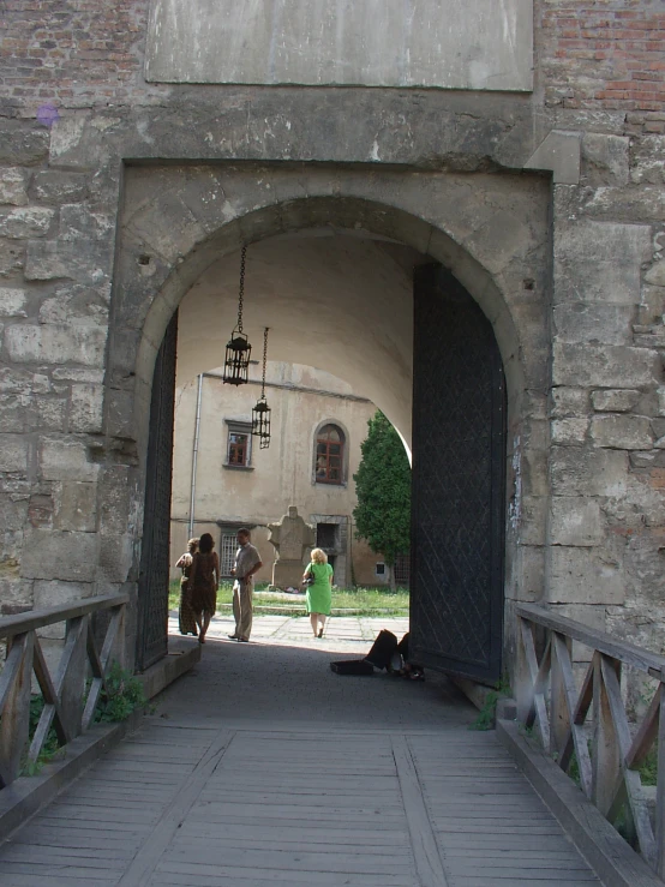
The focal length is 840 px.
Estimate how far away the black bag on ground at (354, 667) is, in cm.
671.9
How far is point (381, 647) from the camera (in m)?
6.81
